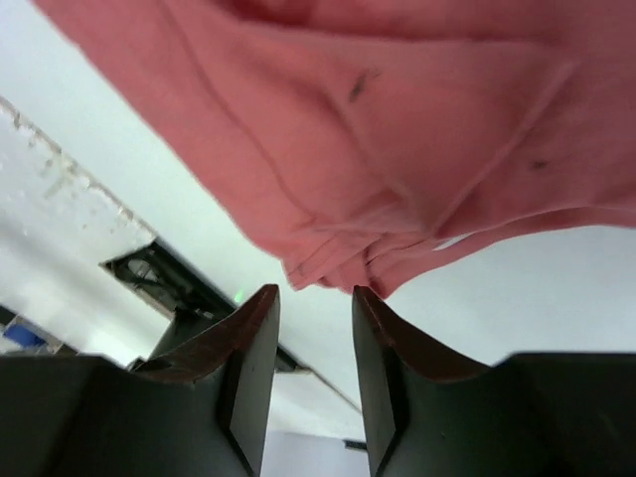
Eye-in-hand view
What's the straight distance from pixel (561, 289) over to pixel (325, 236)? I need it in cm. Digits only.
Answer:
13.0
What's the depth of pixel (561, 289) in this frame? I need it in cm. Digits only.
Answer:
20.8
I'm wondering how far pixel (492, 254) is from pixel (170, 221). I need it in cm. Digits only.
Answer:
21.3
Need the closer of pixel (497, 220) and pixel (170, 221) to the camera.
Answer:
pixel (497, 220)
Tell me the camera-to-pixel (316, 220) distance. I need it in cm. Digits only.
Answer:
20.3
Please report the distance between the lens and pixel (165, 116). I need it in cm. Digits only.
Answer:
19.8
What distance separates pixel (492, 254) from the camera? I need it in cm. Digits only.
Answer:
20.6
